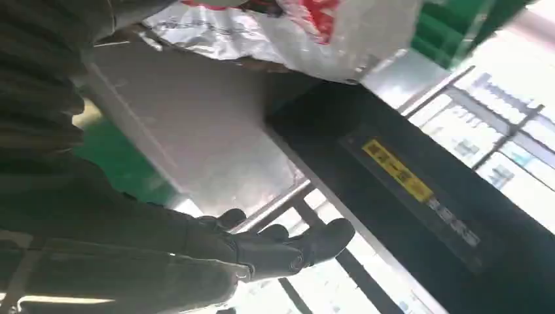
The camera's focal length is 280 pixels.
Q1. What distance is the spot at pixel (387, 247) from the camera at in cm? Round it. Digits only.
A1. 31

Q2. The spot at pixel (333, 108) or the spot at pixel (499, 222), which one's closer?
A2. spot at pixel (499, 222)

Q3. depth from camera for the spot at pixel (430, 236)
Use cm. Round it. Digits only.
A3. 31

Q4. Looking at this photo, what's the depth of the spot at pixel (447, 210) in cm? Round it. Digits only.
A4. 32

